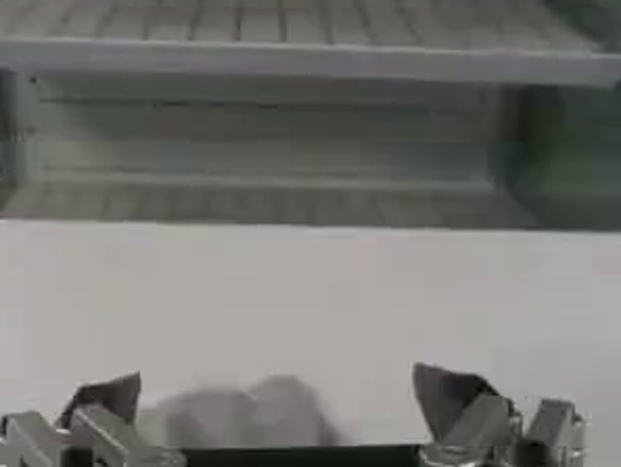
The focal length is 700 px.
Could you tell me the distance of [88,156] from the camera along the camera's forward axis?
4.126 ft

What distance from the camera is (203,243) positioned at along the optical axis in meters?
0.33

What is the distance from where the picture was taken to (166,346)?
26.6 centimetres

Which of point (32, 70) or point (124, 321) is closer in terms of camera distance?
point (124, 321)

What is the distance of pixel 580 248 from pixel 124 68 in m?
0.63

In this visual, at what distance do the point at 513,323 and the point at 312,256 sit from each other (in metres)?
0.09

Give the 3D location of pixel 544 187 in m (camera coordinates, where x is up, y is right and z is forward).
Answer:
(0.076, 0.388, 1.181)

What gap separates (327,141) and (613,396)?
103.3 centimetres

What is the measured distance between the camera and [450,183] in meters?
1.31

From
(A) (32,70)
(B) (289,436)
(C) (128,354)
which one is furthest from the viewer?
(A) (32,70)

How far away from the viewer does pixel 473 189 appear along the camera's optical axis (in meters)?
1.31

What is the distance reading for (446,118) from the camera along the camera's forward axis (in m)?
1.25

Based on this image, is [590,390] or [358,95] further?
[358,95]

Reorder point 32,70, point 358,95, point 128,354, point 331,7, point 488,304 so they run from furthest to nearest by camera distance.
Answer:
point 358,95, point 331,7, point 32,70, point 488,304, point 128,354

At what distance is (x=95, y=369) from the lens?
251 millimetres

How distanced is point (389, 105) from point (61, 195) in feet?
2.07

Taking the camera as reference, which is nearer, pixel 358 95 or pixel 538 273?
pixel 538 273

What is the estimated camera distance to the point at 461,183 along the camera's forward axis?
1.31 meters

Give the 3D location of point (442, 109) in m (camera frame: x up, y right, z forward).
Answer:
(0.217, 0.230, 1.241)

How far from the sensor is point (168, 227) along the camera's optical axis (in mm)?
341

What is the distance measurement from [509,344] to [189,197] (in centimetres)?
107.3

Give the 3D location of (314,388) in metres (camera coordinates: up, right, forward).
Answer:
(-0.056, 0.001, 0.251)

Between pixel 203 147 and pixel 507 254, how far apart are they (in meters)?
0.98
